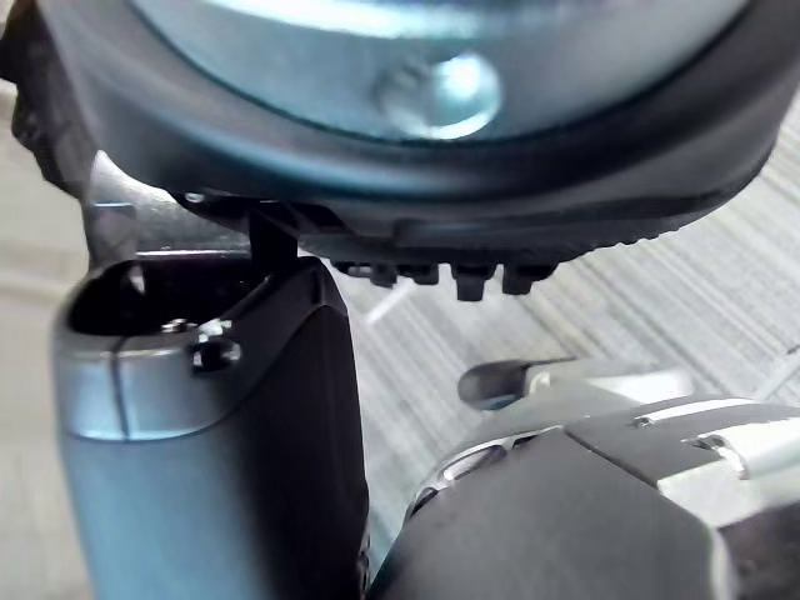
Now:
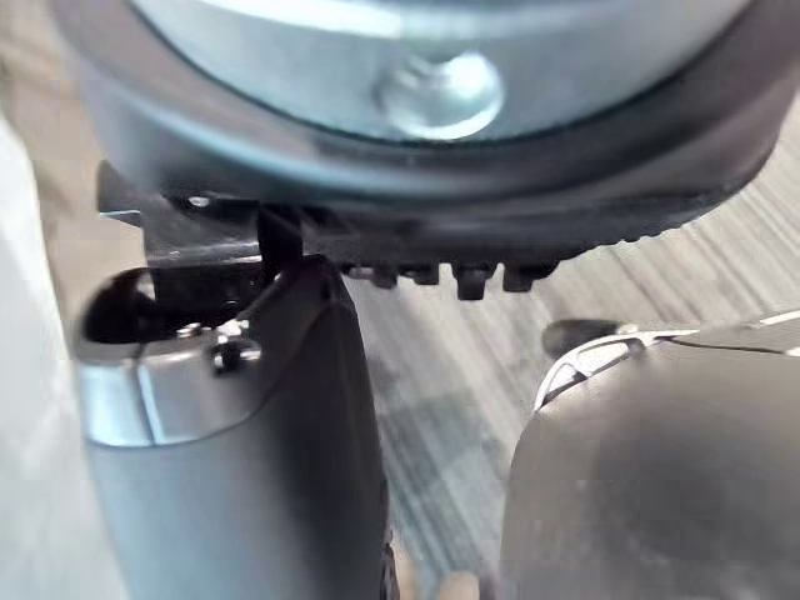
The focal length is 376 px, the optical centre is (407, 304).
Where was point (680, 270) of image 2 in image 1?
[576, 299]
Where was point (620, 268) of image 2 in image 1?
[522, 304]
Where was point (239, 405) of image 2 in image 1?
moved
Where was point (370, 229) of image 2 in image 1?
on the gripper
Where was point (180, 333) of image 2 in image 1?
moved
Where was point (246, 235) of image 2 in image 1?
moved
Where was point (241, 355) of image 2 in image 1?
moved
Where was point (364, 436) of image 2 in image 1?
on the gripper
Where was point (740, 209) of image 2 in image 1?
hidden
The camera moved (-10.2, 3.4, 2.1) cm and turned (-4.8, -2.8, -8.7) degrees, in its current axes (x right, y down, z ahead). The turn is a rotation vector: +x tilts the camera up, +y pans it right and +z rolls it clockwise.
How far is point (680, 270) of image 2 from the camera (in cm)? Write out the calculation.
In image 1: (576, 299)
Lens distortion: small
Without the rotation = (576, 299) rotated by (4.8, 2.8, 8.7) degrees = (600, 295)
Shift in x = 600 - 680 = -80 px
Pixels from centre = 600 - 407 = 193 px
Depth = (focal length * move right - pixels from centre * move ahead) / shift = (376 * (-10.2) - 193 * 2.1) / (-80) = (-3835.2 - 405.3) / (-80) = -4240.5 / (-80) = 53.0 cm
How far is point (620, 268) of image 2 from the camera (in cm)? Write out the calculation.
In image 1: (522, 304)
Lens distortion: small
Without the rotation = (522, 304) rotated by (4.8, 2.8, 8.7) degrees = (544, 291)
Shift in x = 544 - 620 = -76 px
Pixels from centre = 544 - 407 = 137 px
Depth = (focal length * move right - pixels from centre * move ahead) / shift = (376 * (-10.2) - 137 * 2.1) / (-76) = (-3835.2 - 287.7) / (-76) = -4122.9 / (-76) = 54.2 cm
